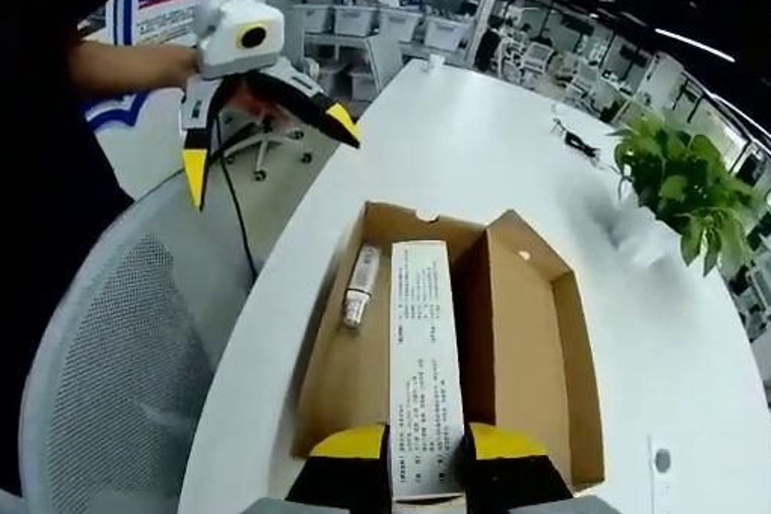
**Which is closer to the camera if you compare the carton at (425,362) and the shoe box at (537,362)?**
carton

**Tell me the width of the carton at (425,362) in the real world. (in millimeters) Just the number.**
27

**Tell me how far into the scene the small bottle at (357,287) sits, measured from the camera. (in millimeters) Just the number.**
361

